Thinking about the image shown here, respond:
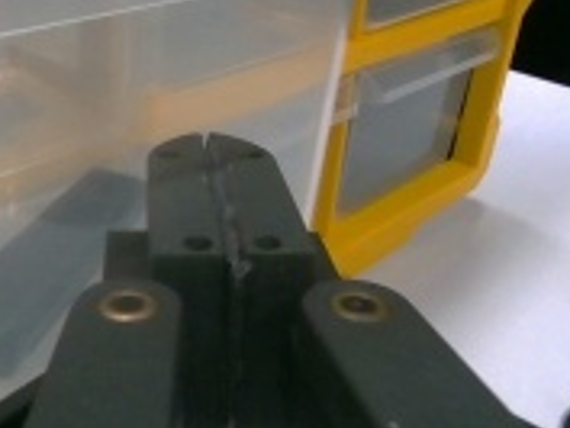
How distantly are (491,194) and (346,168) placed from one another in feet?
0.47

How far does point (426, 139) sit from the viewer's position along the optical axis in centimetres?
38.8

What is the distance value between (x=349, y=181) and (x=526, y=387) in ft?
0.36

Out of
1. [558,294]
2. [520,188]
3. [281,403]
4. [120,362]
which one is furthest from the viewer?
[520,188]

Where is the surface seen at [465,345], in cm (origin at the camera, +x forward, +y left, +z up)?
(32.5, -7.3, -5.5)

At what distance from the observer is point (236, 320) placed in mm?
86

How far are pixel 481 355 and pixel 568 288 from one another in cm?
7.6

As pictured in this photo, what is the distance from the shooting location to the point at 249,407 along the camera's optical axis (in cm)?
9.0

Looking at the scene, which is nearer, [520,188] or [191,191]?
[191,191]

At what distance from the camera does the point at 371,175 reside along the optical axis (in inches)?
14.06

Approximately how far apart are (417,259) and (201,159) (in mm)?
261

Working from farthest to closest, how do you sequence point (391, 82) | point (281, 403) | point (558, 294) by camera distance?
point (558, 294) > point (391, 82) > point (281, 403)

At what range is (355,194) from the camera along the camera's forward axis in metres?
0.35

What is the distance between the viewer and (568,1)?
1000 millimetres

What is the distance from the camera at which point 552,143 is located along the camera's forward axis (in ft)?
1.68

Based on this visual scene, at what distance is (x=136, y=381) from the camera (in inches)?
2.51

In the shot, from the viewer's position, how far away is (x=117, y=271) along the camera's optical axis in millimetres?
88

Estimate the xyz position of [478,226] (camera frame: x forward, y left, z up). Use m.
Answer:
(0.409, -0.101, -0.006)

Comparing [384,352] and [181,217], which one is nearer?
[384,352]

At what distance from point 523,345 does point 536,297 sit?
37mm

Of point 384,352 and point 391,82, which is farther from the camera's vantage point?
point 391,82

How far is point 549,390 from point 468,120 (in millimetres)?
155

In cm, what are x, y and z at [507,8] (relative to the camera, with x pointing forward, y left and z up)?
(36.9, -10.8, 10.3)
